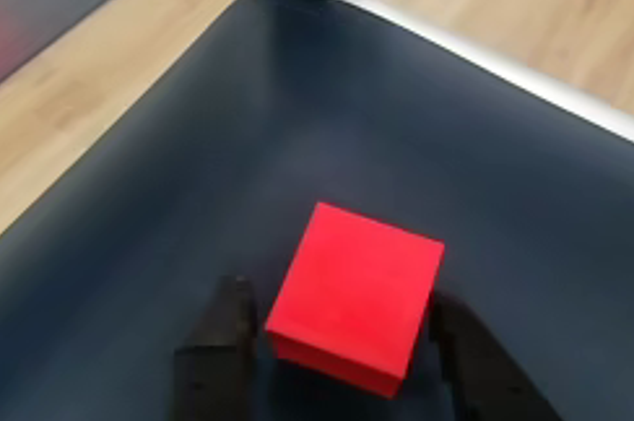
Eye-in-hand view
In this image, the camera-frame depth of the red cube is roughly 14.7 centimetres.
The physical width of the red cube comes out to 3.3 centimetres.
